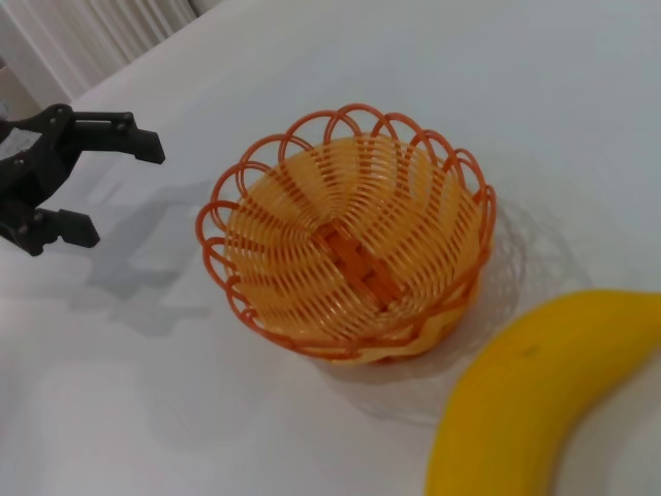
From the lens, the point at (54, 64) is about 1.841 metres away.
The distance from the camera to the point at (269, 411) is 0.267 metres.
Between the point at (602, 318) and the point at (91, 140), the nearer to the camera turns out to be the point at (602, 318).
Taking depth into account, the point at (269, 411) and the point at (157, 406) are 0.063 metres apart.
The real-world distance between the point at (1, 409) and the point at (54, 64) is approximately 1.746 metres.
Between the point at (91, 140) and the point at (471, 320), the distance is 0.243 metres.
